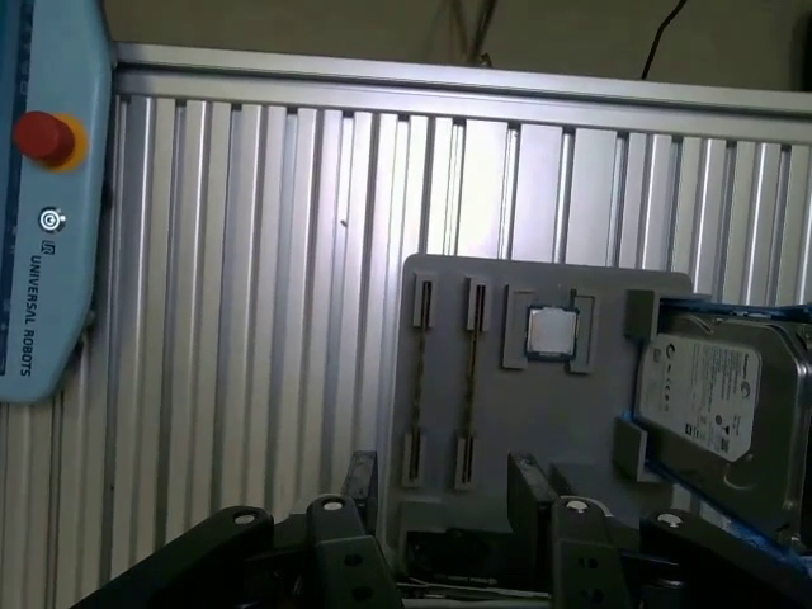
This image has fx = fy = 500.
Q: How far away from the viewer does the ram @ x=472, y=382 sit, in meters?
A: 0.352
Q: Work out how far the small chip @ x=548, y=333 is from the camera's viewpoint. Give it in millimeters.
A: 344
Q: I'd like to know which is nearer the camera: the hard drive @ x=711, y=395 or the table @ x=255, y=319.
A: hard drive
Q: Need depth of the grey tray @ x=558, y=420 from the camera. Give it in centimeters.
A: 35.8
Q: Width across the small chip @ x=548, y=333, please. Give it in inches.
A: 1.3
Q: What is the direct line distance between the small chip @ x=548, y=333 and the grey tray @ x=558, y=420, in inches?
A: 2.6
